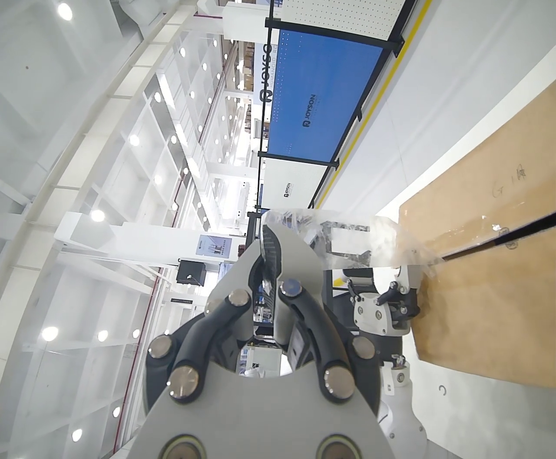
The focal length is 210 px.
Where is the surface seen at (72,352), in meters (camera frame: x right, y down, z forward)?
(-3.169, 1.866, 3.145)

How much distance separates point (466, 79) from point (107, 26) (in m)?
4.724

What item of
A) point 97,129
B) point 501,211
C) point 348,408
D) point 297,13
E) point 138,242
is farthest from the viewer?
point 138,242

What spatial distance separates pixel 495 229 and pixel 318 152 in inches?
113.92

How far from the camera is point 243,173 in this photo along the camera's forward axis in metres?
5.877

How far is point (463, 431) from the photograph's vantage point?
0.335 m

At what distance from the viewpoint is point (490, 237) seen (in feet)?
0.625

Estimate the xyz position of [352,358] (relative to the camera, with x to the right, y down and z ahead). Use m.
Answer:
(0.026, 0.040, 0.067)

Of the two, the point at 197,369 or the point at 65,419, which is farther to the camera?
the point at 65,419

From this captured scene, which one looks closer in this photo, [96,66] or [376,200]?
[376,200]

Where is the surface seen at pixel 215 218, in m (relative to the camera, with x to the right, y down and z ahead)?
(-1.667, -0.369, 6.057)

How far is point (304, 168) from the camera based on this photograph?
3.026 m

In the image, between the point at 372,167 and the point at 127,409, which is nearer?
the point at 372,167

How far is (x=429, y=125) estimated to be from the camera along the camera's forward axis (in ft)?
4.274

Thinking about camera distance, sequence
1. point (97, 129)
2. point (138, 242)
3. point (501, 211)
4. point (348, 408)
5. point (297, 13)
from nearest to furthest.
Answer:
point (348, 408) < point (501, 211) < point (297, 13) < point (97, 129) < point (138, 242)

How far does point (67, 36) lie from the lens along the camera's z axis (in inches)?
91.13

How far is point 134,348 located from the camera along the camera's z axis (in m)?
4.461

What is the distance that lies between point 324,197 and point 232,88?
4656 millimetres

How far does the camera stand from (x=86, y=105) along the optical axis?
111.57 inches

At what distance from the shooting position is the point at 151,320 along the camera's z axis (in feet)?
15.121

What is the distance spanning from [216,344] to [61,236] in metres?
3.502

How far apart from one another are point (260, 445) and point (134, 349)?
19.262ft

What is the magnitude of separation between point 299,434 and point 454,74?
1.808m
